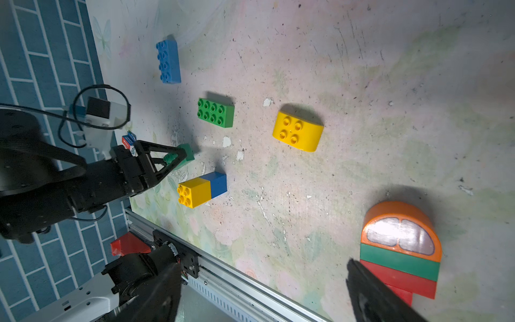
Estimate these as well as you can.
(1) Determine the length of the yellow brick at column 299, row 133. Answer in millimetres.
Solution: 58 millimetres
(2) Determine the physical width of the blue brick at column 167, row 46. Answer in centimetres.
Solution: 4 centimetres
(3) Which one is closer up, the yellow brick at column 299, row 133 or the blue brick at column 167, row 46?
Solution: the yellow brick
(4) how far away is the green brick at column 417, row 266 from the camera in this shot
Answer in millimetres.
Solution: 173 millimetres
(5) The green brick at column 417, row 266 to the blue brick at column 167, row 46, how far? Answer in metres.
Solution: 0.45 metres
